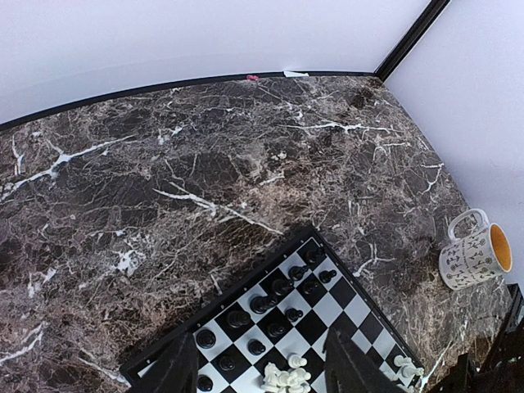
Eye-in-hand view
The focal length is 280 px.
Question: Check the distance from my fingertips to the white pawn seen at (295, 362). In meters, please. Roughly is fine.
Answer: 0.21 m.

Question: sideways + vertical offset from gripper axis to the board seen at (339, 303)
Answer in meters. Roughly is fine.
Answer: 0.10 m to the right, 0.16 m down.

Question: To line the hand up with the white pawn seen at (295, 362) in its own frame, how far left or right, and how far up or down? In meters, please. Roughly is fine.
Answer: 0.04 m to the right, 0.18 m down.

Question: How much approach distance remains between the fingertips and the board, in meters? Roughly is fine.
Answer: 0.17 m.

